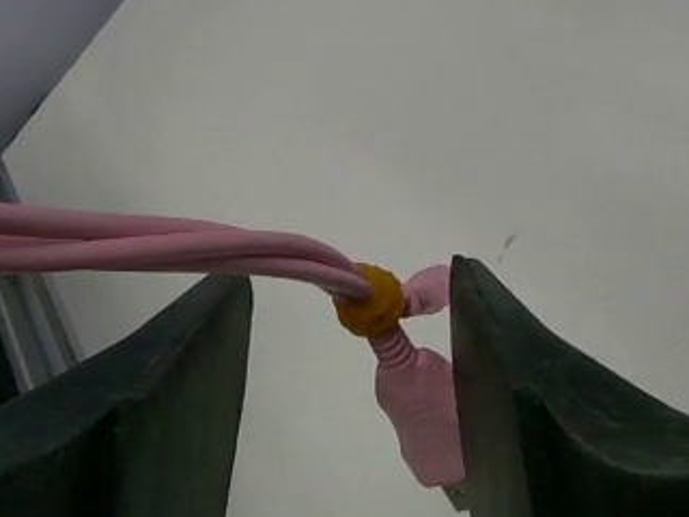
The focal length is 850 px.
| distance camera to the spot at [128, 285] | 0.470 meters |
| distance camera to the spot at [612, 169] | 0.303 meters |
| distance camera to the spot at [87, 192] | 0.543 meters |
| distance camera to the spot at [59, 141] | 0.604 meters |
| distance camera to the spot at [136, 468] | 0.080 meters |
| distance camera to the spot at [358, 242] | 0.372 meters |
